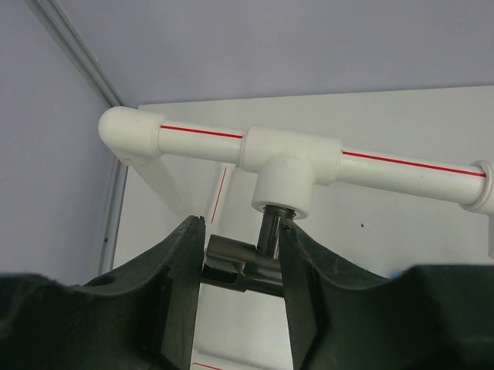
forward reach from the jaw tips to the white pipe near 391,173: 47 mm.
the white pipe near 391,173 side relative to gripper (left/right): Right.
